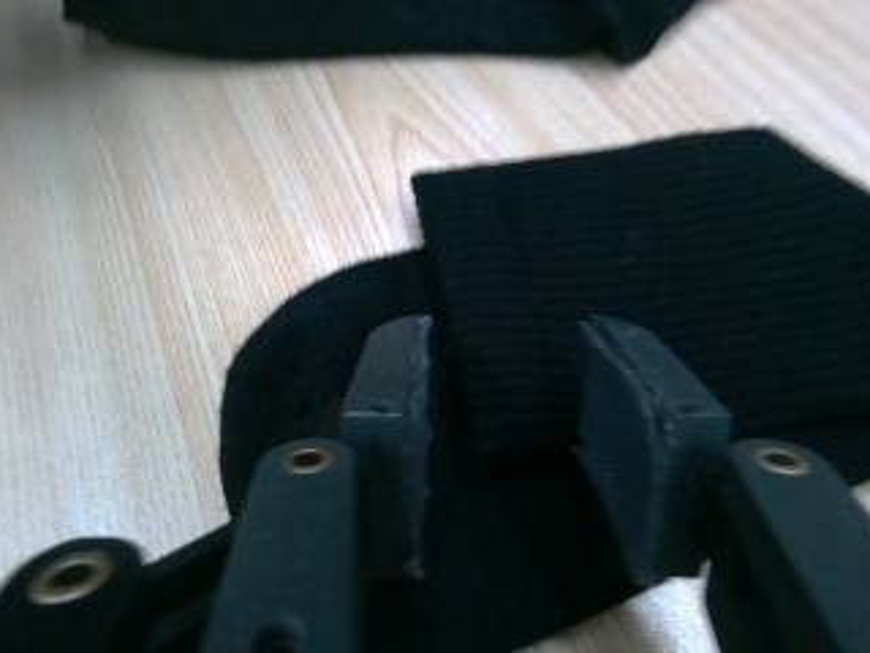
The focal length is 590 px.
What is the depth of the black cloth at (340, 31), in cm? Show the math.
Physical span: about 17.5 cm
Endpoints: (101, 31), (662, 31)
Span in the image = 662 - 101 = 561 px
Depth = focal length * physical span / span in the image = 590 * 17.5 / 561 = 18.4 cm
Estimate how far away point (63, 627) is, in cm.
4.9
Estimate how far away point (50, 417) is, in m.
0.124
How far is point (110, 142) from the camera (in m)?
0.163
